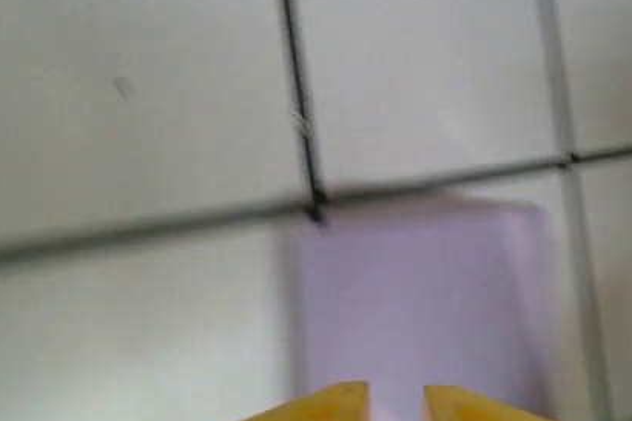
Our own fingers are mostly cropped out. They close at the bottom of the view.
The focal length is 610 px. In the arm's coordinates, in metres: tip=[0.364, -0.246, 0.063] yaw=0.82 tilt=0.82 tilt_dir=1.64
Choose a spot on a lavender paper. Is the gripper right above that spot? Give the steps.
Lavender paper: pixel (420, 281)
Spot straight below the gripper: (245, 361)
Gap right in the picture ≈ 0.051 m
Gap up in the picture ≈ 0.017 m
Picture right, in the arm's axes = (cos(yaw), sin(yaw)) = (cos(0.82), sin(0.82)) = (0.682, 0.731)
Picture up, in the arm's axes = (-sin(yaw), cos(yaw)) = (-0.731, 0.682)
Move = gap right × picture right + gap up × picture up = 0.051 × (0.682, 0.731) + 0.017 × (-0.731, 0.682) = (0.022, 0.049) m
Target = tip + move = (0.364, -0.246) + (0.022, 0.049) = (0.386, -0.197) m
Distance to move = √(0.022² + 0.049²) = 0.054 m
Lined up (within 0.02 m)? 0.054 ≥ 0.02, so no
